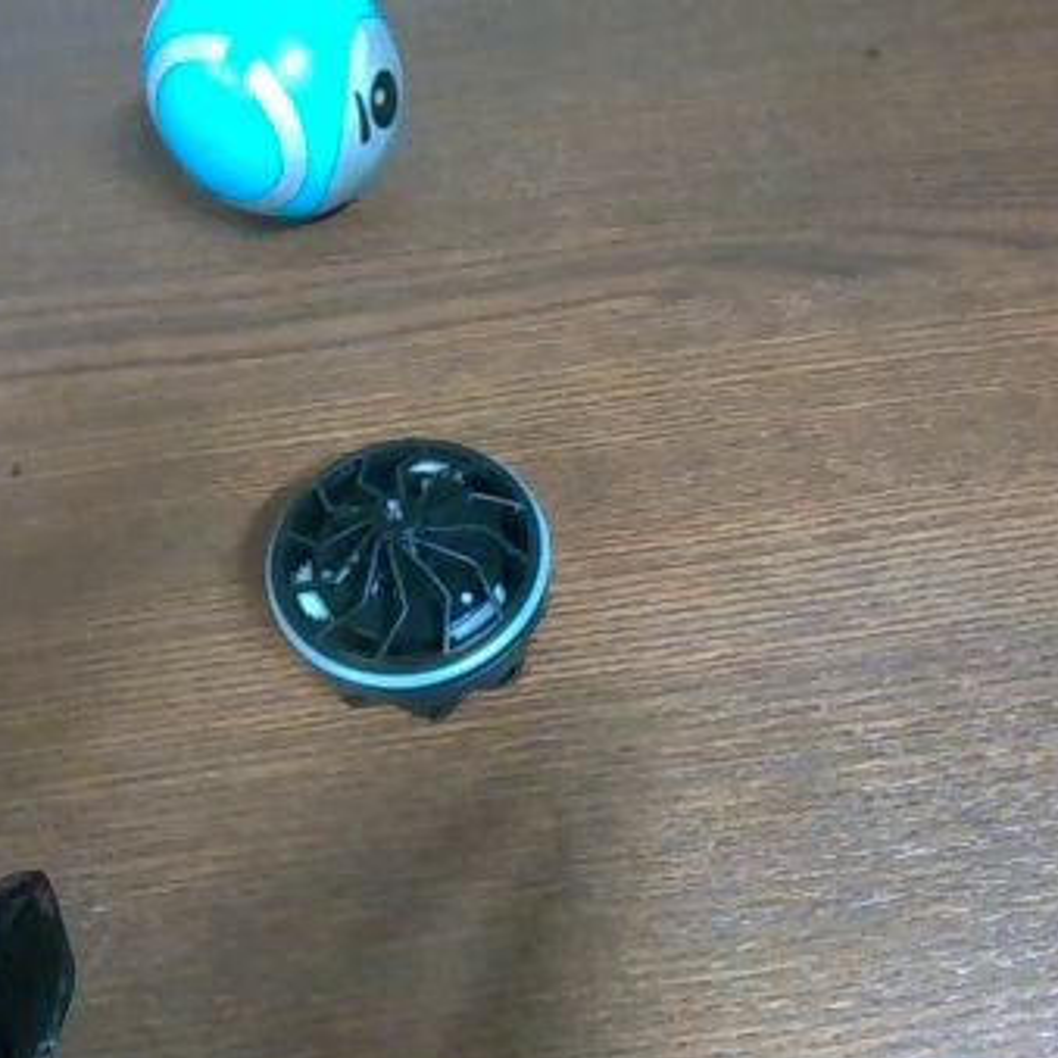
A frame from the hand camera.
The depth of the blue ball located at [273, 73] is 0.219 metres.
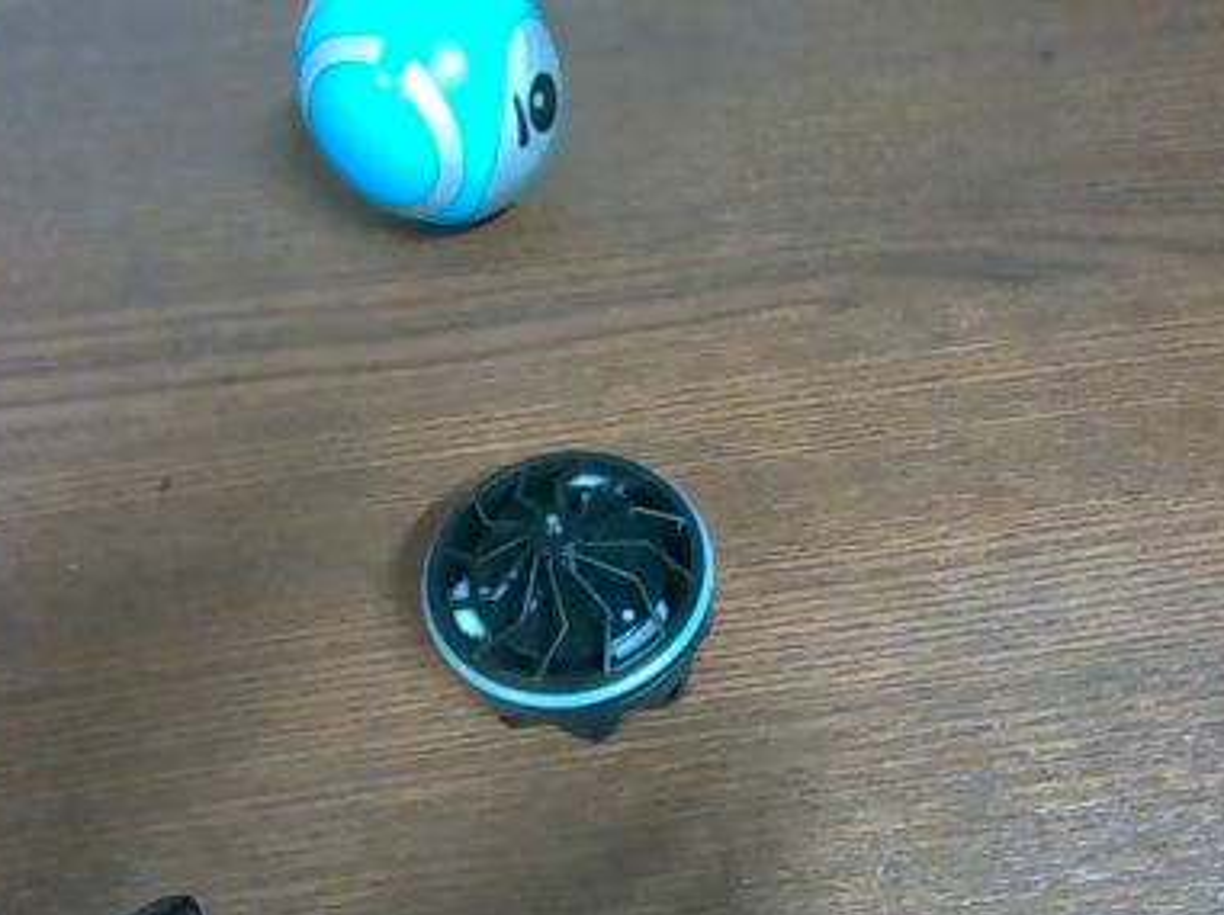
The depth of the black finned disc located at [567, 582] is 0.185 metres.
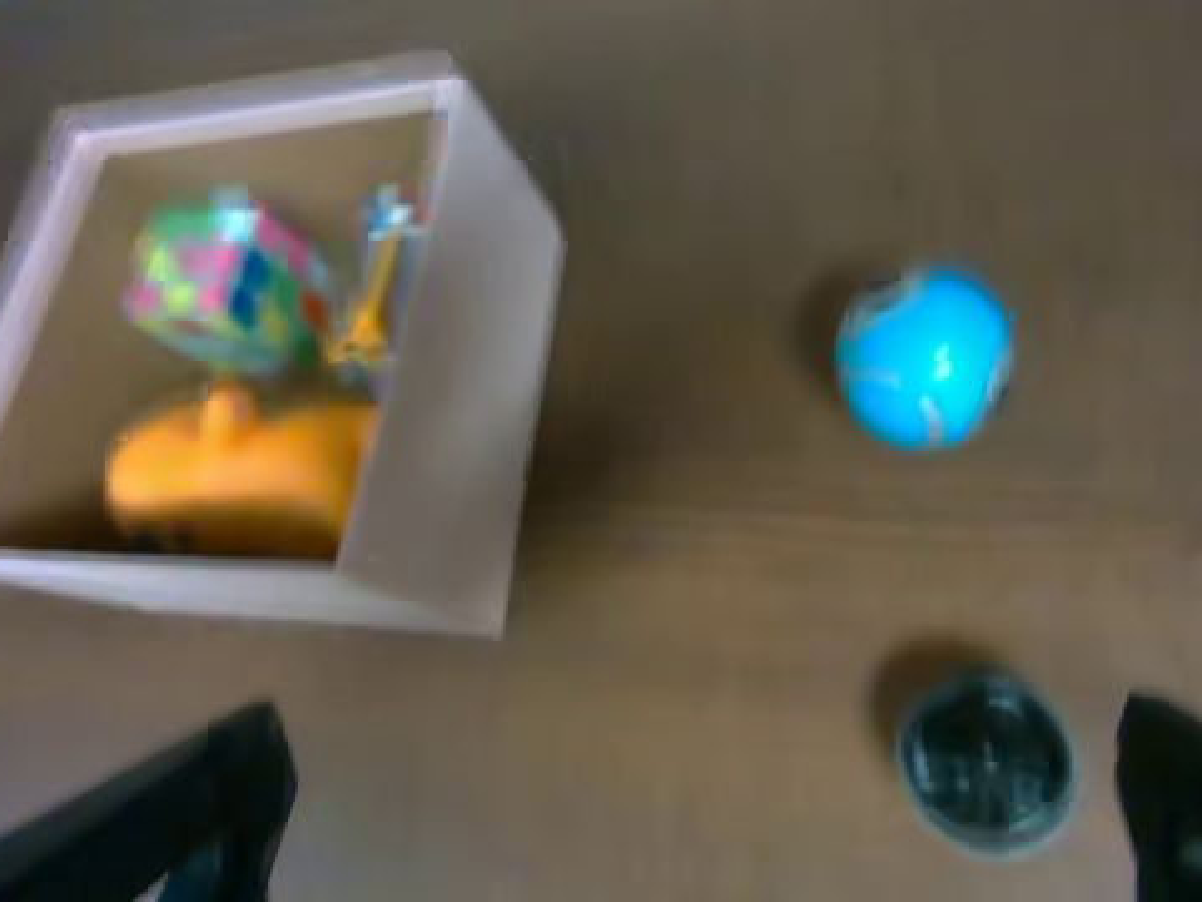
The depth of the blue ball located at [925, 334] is 0.257 metres.
